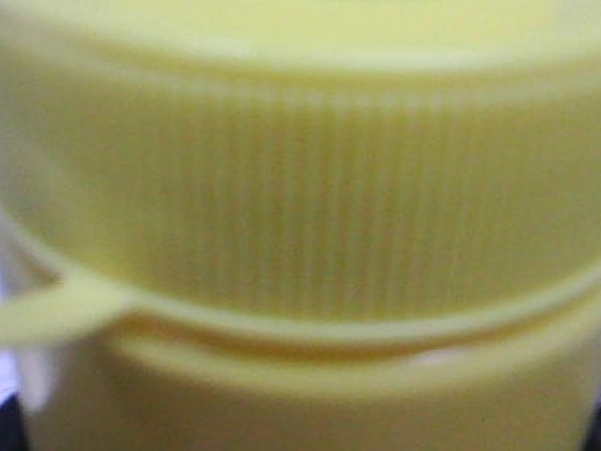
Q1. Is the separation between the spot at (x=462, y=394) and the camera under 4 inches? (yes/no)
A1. yes

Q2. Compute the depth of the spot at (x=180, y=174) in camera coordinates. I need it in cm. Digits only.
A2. 5.0

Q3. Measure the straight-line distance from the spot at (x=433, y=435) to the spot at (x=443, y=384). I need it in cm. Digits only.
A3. 0.4

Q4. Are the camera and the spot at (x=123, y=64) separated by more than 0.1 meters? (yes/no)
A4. no

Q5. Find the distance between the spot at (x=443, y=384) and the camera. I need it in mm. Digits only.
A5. 60

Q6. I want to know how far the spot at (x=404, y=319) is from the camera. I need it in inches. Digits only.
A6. 2.2

